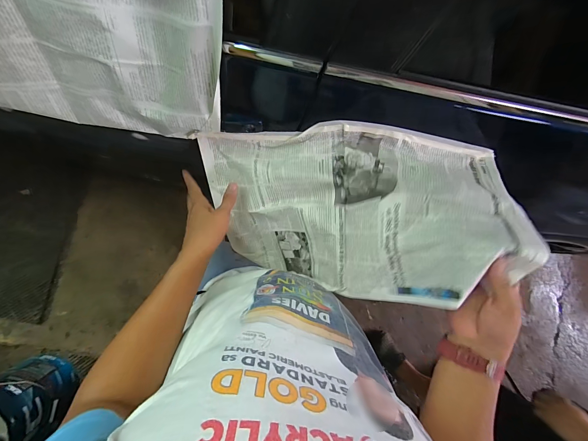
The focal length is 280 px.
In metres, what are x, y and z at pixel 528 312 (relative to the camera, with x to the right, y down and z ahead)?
(1.338, 0.525, 1.620)

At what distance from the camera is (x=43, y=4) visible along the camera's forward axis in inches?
13.38

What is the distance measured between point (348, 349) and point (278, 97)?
0.586 metres

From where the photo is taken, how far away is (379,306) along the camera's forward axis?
4.867 ft

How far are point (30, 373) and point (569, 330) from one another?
264.8 cm

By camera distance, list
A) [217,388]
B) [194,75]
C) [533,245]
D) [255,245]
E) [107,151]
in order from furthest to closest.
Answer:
[107,151] → [255,245] → [194,75] → [533,245] → [217,388]

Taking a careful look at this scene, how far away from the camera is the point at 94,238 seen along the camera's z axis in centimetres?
139.5

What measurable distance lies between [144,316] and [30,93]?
37.5 centimetres

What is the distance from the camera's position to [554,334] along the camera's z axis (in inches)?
63.30

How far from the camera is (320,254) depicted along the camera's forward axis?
503 mm

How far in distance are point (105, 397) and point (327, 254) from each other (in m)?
0.360

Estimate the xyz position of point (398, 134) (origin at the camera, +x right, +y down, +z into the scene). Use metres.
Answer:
(0.172, -0.143, 0.469)

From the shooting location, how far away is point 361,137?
48.1 cm

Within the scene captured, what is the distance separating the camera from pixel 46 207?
140.3 centimetres

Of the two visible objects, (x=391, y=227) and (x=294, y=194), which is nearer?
(x=391, y=227)

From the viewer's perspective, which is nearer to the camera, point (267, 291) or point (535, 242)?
point (535, 242)

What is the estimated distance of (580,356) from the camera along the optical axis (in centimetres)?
160.9

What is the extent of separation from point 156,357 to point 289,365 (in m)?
0.237

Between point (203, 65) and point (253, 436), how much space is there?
1.363ft

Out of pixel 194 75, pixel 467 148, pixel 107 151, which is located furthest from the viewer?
pixel 107 151

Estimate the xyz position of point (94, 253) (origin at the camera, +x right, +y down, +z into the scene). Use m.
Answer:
(-0.971, 0.159, 1.385)

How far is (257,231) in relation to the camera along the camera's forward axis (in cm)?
57.5
